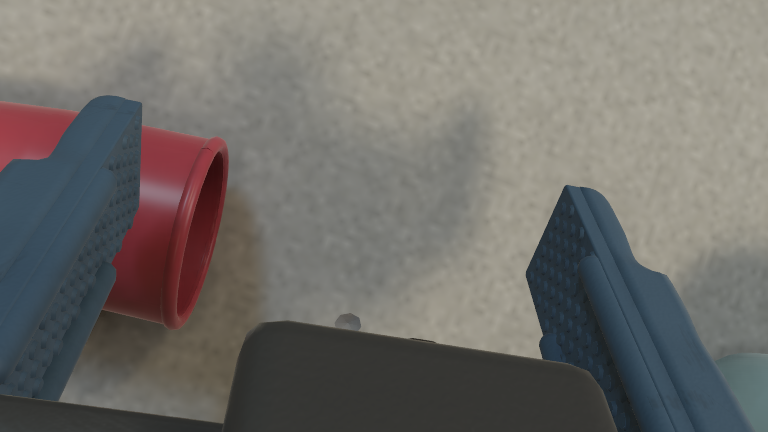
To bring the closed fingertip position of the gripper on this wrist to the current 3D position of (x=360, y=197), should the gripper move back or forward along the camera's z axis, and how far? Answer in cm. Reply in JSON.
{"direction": "forward", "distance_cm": 7.7}

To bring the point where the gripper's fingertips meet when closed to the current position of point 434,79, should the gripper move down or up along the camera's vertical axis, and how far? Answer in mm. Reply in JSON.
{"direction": "up", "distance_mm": 43}

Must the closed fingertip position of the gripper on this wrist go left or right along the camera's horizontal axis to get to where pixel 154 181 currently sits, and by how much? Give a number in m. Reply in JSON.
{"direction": "left", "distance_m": 0.052}

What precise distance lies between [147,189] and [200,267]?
2.10 inches

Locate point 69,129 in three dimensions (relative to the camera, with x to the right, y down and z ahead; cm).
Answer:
(-6.0, -1.6, 12.9)

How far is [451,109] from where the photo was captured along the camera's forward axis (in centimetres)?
24.0

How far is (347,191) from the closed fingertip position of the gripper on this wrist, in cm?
7.6

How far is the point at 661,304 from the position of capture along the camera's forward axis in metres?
0.124

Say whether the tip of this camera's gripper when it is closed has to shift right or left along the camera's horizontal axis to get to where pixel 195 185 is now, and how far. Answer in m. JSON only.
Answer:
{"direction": "left", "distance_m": 0.041}

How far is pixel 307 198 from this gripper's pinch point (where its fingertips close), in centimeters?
7.6

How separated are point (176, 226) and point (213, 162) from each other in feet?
0.148

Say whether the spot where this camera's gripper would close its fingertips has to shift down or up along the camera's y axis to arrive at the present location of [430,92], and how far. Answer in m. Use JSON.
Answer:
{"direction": "up", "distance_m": 0.039}

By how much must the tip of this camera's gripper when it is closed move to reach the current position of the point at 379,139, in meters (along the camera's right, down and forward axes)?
(0.006, -0.022, 0.078)

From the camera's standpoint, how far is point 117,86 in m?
0.223

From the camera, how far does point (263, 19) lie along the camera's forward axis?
0.756 ft

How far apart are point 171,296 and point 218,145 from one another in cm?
4.4

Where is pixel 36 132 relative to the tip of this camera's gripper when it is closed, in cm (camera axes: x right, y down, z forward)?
(-8.3, -1.7, 1.9)

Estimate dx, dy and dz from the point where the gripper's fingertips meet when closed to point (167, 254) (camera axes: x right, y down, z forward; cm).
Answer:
(-4.7, 1.5, 1.4)

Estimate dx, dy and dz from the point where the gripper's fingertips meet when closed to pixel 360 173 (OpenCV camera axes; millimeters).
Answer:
(0, -10, 77)

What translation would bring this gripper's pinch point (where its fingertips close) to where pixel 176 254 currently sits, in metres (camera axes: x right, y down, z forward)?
(-0.045, 0.015, 0.014)
